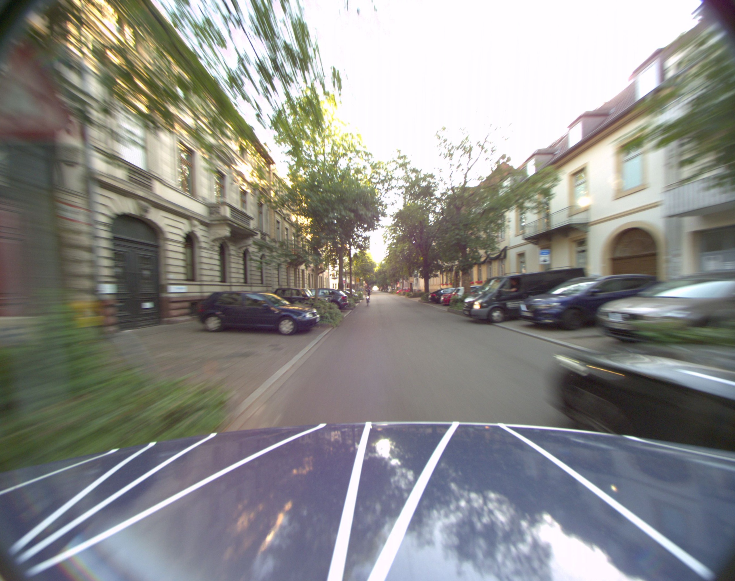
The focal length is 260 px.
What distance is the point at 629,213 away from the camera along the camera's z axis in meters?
11.4

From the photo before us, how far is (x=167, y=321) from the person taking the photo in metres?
10.3

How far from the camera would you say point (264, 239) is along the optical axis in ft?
64.3

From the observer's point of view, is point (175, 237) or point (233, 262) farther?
point (233, 262)

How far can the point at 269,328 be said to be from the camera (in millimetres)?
8471

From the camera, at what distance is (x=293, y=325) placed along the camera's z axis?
8501mm

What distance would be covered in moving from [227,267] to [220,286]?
1563 mm

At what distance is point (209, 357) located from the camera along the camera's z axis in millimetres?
6382

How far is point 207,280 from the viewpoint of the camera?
42.1ft

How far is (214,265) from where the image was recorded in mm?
13396

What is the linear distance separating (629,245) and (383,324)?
12.5 meters

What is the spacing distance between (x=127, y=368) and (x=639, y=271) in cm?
1704

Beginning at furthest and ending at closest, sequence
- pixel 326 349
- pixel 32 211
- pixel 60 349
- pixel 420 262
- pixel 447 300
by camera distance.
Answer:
pixel 420 262 > pixel 447 300 > pixel 326 349 > pixel 60 349 > pixel 32 211

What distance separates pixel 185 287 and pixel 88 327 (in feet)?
13.8

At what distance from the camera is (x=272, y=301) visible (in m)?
9.02

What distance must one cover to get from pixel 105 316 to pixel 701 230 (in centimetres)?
1982

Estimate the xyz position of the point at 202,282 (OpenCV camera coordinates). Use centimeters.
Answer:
(-802, -53, 1247)

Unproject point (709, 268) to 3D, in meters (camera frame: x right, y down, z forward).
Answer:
(11.93, -0.86, 9.03)

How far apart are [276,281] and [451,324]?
49.4 feet

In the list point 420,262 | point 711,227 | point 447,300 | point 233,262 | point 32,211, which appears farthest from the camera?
point 420,262

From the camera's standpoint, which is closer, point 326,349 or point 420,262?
point 326,349

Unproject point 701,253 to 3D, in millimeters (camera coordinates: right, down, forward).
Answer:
(11947, -1425, 9279)

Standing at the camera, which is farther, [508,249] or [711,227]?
[508,249]
